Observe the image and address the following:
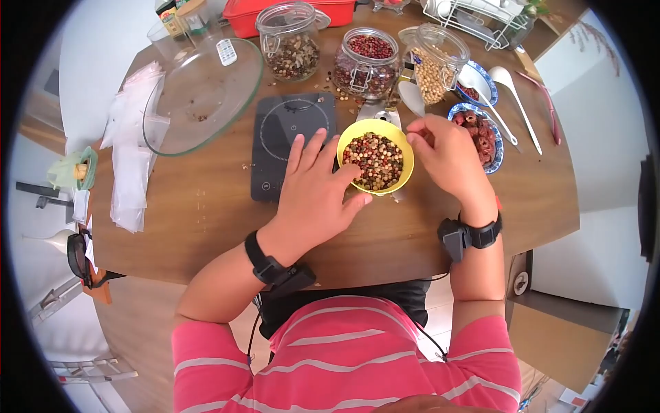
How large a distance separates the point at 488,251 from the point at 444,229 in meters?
0.09

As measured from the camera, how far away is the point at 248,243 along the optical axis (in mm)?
253

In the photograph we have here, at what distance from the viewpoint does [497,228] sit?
0.22 meters

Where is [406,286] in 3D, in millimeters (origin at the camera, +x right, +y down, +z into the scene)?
(164, 172, 419)

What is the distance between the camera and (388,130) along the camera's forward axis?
1.097ft

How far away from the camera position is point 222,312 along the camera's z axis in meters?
0.24

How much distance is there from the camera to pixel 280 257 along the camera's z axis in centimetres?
24.5

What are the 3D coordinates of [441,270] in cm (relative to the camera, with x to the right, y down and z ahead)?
(22.8, 13.1, 38.2)

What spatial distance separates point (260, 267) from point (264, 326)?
0.34 m

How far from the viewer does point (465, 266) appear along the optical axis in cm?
27.1

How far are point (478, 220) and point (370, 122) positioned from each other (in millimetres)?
229

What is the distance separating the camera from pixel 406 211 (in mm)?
345

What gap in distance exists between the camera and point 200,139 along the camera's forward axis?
1.073ft

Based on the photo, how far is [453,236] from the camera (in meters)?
0.24

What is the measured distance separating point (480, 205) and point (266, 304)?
19.81 inches

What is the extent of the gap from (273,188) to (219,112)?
0.684ft

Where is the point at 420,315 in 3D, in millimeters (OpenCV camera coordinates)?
(219, 265, 436)

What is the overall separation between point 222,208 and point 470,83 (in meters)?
0.56
